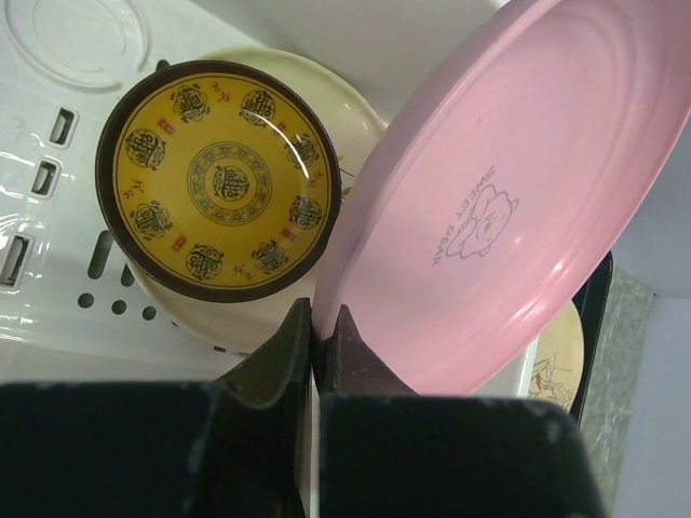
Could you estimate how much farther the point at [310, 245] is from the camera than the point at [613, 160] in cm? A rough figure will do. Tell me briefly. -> The gap is 10 cm.
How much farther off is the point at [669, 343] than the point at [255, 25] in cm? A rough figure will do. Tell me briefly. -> I'd say 46 cm.
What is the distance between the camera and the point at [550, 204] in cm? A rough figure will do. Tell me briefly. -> The depth is 20 cm.
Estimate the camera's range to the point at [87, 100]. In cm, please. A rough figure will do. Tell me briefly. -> I'd say 24 cm.
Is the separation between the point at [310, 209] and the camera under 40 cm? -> Yes.
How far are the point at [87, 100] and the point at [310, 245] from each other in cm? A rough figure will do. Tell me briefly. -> I get 16 cm.
